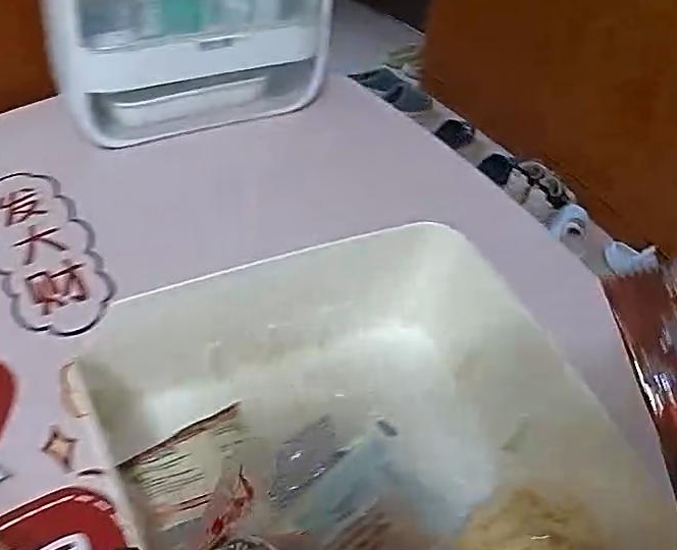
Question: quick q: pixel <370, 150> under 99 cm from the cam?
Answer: Yes.

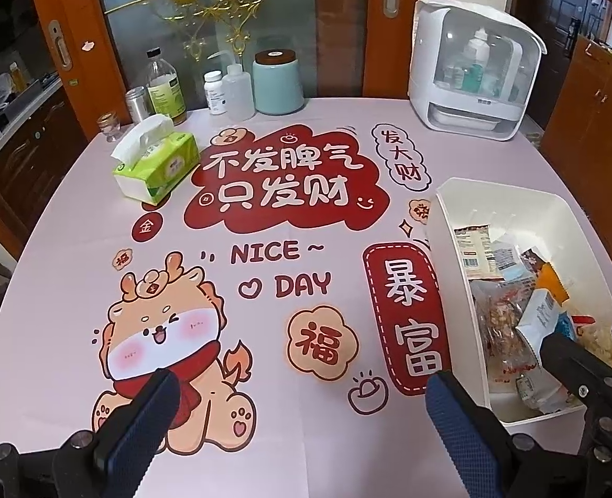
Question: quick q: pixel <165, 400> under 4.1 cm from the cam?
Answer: No.

